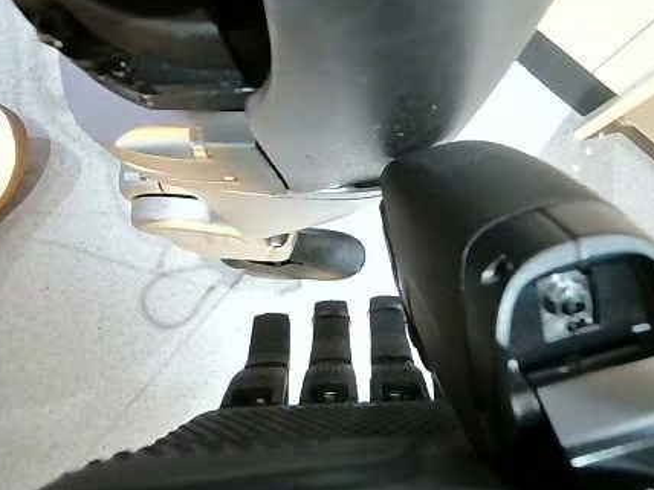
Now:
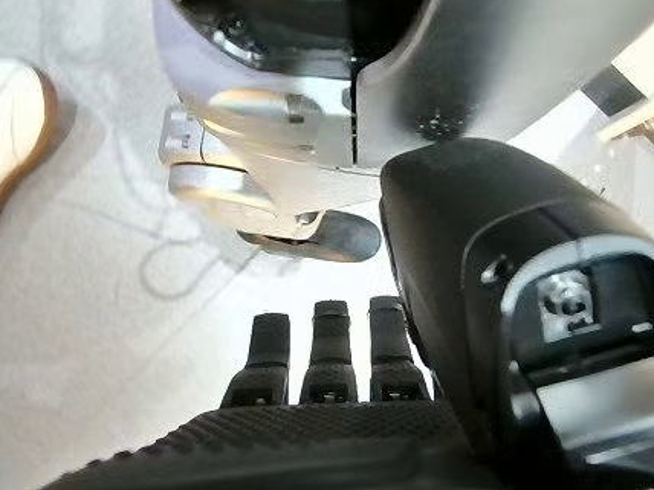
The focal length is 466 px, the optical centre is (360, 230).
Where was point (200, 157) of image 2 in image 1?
[159, 189]
